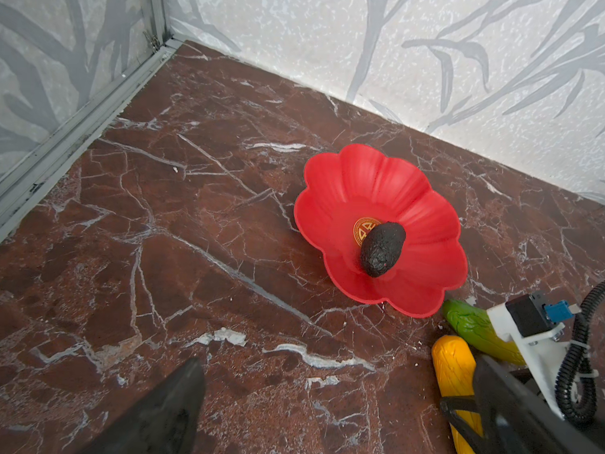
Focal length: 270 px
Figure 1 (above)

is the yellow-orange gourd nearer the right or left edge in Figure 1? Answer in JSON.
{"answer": "right"}
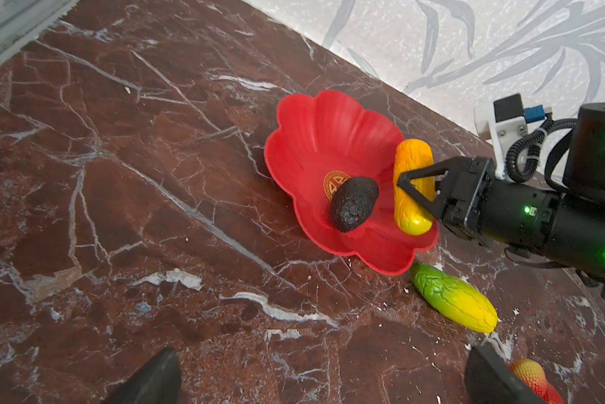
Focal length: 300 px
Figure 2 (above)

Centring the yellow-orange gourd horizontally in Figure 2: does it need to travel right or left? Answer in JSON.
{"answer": "left"}
